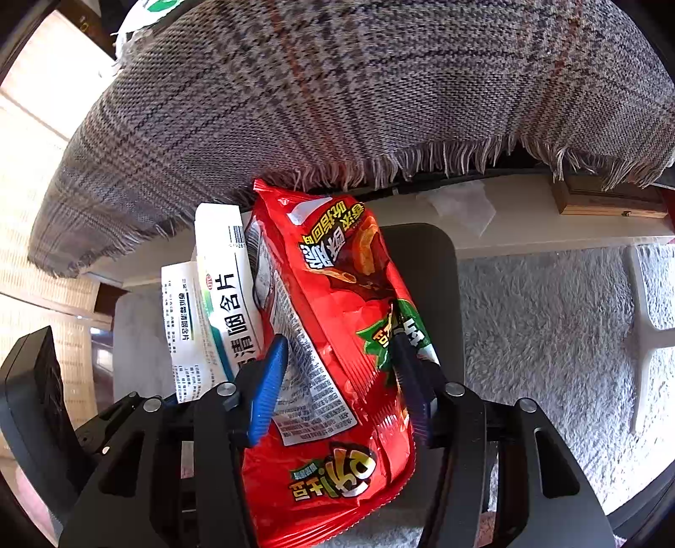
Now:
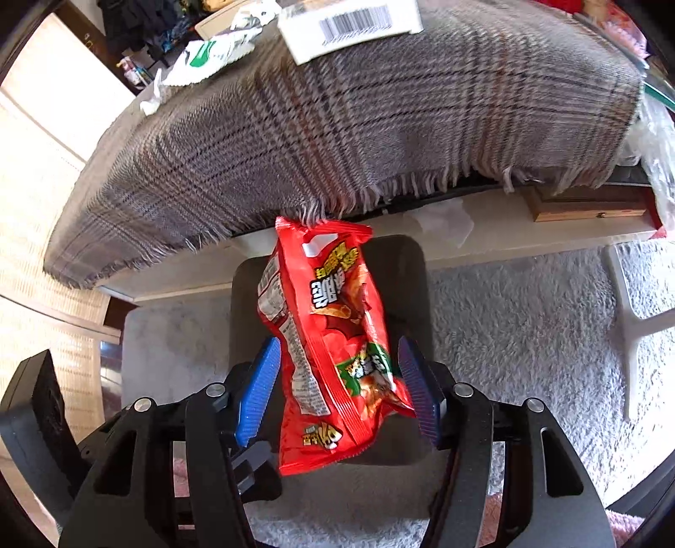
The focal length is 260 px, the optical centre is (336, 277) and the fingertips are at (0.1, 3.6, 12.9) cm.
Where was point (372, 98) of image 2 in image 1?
[399, 23]
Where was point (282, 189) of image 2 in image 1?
[266, 157]
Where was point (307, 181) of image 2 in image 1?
[299, 144]
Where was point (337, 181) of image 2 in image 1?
[341, 144]
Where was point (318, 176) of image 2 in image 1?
[314, 136]
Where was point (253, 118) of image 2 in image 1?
[216, 55]
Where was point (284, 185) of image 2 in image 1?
[267, 151]
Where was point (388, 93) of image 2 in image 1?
[423, 18]
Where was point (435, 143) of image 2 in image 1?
[482, 103]
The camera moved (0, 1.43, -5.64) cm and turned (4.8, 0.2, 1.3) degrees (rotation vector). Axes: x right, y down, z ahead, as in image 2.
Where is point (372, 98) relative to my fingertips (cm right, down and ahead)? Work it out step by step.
Same point in image 1: (399, 23)
Lens distortion: too large to triangulate
Depth by eye ~ 12.1 cm
Right of the camera ~ 2.1 cm
Down from the camera ~ -10.1 cm
Offset = (right, down, depth) - fingertips = (2.1, -10.1, 12.1) - (0.1, 3.6, 12.9) = (2.0, -13.7, -0.8) cm
Between the fingers? no
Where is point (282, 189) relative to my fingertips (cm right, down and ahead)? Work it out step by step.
Same point in image 1: (266, 157)
Lens distortion: too large to triangulate
Depth by eye ~ 19.7 cm
Right of the camera ~ -4.3 cm
Down from the camera ~ -7.0 cm
Offset = (right, down, depth) - fingertips = (-4.3, -7.0, 19.7) - (0.1, 3.6, 12.9) = (-4.4, -10.6, 6.8) cm
Between the fingers? no
